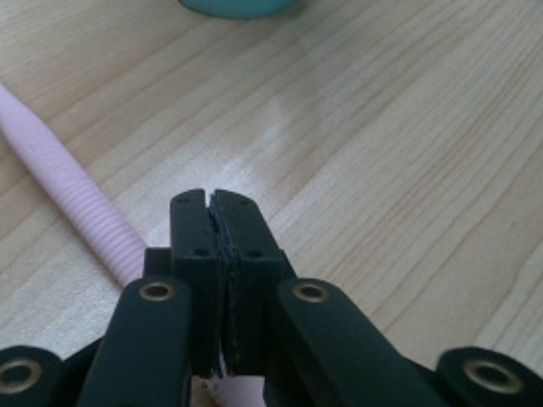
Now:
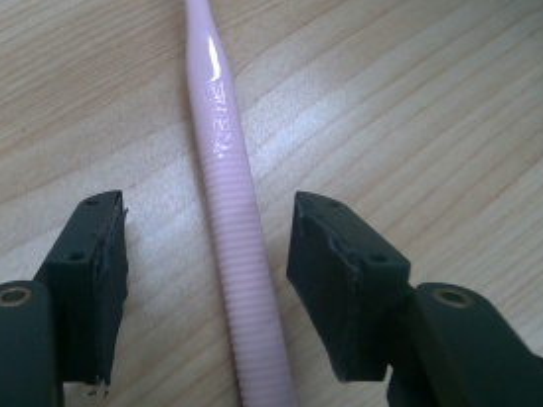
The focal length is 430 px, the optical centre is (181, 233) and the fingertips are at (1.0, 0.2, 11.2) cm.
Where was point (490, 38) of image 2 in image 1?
[242, 98]
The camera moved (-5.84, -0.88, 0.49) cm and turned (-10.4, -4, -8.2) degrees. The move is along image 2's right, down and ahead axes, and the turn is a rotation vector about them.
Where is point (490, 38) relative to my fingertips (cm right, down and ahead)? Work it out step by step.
Match in image 1: (242, 98)
Lens distortion: small
Corrected for the turn = (242, 98) rotated by (10.4, 4, 8.2) degrees = (305, 17)
Disparity in x = 305 - 490 = -185 px
Pixels from centre = 305 - 181 = 124 px
Depth = (focal length · move right - pixels from centre · move ahead) / disparity = (430 · (-5.84) - 124 · 0.49) / (-185) = (-2511.2 - 60.76) / (-185) = -2571.96 / (-185) = 13.9 cm
Right of the camera = (x - centre x) · depth / focal length = (490 - 181) · 13.9 / 430 = 10.0 cm
Down from the camera = (y - centre y) · depth / focal length = (38 - 233) · 13.9 / 430 = -6.3 cm
Offset = (right, down, depth) - fingertips = (10.0, -6.3, 13.9) - (1.0, 0.2, 11.2) = (9.0, -6.5, 2.7) cm
If I closed now, would that point be between the fingertips? no
